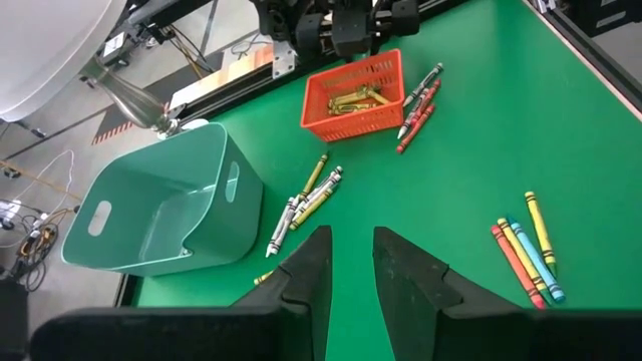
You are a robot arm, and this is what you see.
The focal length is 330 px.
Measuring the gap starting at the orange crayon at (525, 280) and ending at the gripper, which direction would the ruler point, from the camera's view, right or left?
Left
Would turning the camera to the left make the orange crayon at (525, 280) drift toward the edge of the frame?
Yes
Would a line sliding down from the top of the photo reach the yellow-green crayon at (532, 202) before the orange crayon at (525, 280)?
Yes
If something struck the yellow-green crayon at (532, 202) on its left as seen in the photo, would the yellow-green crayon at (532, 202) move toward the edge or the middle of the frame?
The edge
